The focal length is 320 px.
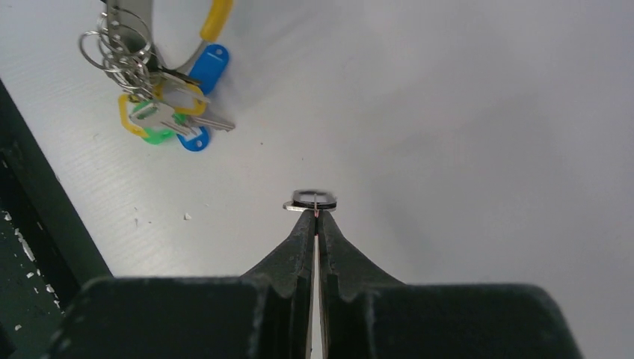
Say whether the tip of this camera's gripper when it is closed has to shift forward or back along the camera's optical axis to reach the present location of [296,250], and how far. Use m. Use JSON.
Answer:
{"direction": "back", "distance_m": 0.053}

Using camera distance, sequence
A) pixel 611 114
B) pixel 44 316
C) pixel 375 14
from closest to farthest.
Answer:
pixel 44 316, pixel 375 14, pixel 611 114

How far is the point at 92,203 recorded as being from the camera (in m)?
0.251

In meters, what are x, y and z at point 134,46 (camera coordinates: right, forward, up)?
(-0.096, 0.164, 0.068)

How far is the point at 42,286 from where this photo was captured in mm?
241

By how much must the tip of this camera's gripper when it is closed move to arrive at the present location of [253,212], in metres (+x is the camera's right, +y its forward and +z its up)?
(-0.053, 0.119, -0.010)

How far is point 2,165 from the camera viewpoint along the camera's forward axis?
0.821 feet

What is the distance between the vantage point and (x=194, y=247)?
0.260 meters

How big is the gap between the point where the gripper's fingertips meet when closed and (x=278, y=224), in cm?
12.8

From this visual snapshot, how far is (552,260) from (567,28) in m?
0.233

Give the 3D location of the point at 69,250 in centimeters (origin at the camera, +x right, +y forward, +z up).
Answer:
(-20.6, 26.1, -5.8)

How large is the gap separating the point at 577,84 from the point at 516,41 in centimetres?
7.8

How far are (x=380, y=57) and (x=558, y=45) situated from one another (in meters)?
0.189

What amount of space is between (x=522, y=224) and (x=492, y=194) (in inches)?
1.66

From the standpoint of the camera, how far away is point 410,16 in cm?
29.8

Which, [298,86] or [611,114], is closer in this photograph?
[298,86]

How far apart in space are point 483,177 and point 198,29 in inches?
11.29

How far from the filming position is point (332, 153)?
281 mm

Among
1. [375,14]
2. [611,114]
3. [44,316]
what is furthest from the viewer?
[611,114]

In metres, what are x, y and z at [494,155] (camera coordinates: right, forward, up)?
(0.166, 0.304, 0.023)

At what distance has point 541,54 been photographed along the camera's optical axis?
1.041 feet

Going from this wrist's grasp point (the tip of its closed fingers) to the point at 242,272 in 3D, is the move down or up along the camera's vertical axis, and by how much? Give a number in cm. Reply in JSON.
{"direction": "down", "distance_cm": 5.9}

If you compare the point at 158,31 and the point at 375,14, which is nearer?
the point at 158,31

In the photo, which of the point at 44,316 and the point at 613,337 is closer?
the point at 44,316

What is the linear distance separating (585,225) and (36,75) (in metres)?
0.506

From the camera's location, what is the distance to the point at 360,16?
29.1cm

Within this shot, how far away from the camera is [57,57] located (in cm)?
25.2
